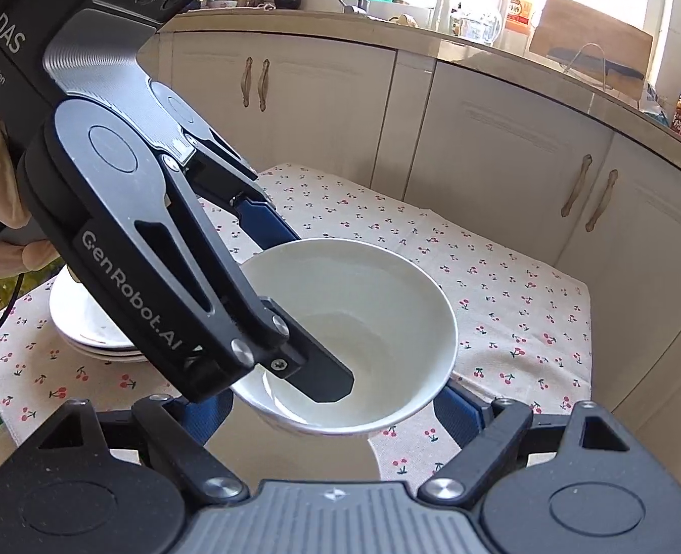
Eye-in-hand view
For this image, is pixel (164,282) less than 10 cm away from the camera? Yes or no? yes
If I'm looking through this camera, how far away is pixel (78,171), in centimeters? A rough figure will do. Depth: 7 cm.
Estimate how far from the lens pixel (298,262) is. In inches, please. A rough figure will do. I'd estimate 7 in.
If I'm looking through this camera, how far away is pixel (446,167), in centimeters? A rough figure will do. I'd estimate 76 cm.
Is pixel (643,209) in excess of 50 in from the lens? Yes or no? no
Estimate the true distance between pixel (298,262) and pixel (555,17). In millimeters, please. Straight line: 1153 mm.
